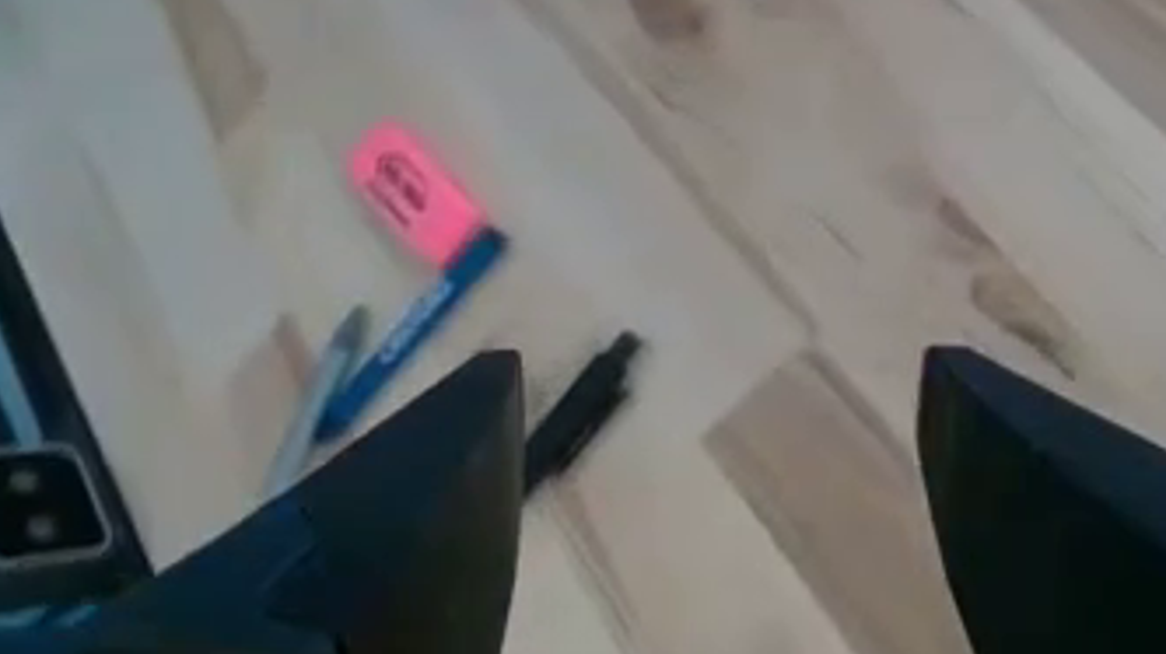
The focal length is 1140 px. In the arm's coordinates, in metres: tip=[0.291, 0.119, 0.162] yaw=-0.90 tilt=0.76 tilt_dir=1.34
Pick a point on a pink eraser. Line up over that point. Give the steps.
Pink eraser: at (400, 187)
Where the gripper would land: (1059, 424)
Gap right in the image ≈ -0.186 m
Gap up in the image ≈ 0.073 m
Image right, in the arm's axes = (cos(yaw), sin(yaw)) = (cos(-0.90), sin(-0.90)) = (0.622, -0.783)
Image up, in the arm's axes = (-sin(yaw), cos(yaw)) = (0.783, 0.622)
Move = gap right × image right + gap up × image up = -0.186 × (0.622, -0.783) + 0.073 × (0.783, 0.622) = (-0.059, 0.191) m
New position = tip + move = (0.291, 0.119) + (-0.059, 0.191) = (0.232, 0.310) m
Distance to move = √((-0.059)² + 0.191²) = 0.200 m
Lined up before moving (within 0.02 m)? 0.200 ≥ 0.02, so no
